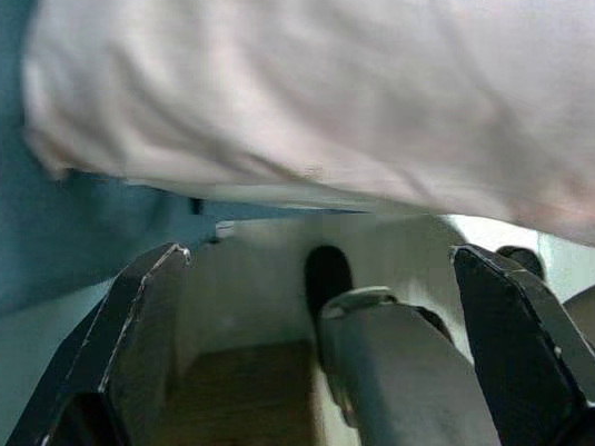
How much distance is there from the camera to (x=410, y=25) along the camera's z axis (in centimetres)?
15.4

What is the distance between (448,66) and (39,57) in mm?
168

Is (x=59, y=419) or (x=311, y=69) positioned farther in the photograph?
(x=311, y=69)

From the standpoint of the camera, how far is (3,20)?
179 millimetres

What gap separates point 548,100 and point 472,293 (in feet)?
0.295

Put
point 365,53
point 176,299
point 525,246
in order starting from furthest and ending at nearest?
1. point 525,246
2. point 365,53
3. point 176,299

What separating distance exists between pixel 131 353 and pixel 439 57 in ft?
0.457

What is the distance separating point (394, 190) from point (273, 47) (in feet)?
0.282

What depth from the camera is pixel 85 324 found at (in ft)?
0.250

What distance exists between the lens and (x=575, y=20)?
5.58 inches

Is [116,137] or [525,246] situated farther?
[525,246]

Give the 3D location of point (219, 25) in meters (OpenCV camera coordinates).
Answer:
(-0.027, -0.069, 0.157)

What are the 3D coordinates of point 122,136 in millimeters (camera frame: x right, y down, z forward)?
(-77, -38, 198)

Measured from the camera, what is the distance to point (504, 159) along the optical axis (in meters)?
0.178

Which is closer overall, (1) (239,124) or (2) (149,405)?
(2) (149,405)

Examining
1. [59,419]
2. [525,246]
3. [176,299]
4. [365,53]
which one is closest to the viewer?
[59,419]

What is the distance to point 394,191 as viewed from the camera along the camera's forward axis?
209mm

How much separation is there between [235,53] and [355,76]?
0.145 ft

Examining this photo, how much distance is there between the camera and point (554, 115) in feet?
0.515

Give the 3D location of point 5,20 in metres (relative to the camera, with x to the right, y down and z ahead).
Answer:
(-0.118, -0.082, 0.179)

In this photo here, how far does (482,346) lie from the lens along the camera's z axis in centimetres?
9.7

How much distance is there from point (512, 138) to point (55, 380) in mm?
164

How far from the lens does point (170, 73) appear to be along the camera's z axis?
166mm
